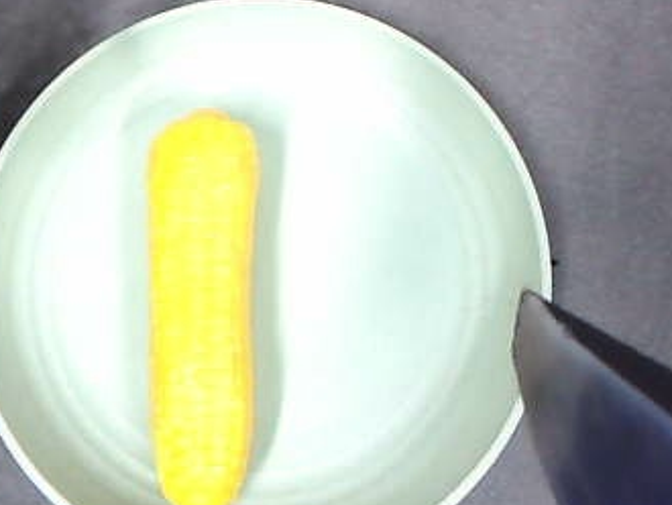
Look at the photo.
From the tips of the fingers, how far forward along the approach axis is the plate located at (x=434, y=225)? 18.8 centimetres
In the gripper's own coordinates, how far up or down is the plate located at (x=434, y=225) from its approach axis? down: 8.0 centimetres
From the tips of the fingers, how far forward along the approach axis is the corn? 14.3 centimetres
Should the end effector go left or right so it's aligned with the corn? left
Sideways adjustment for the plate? right: 7.0 centimetres
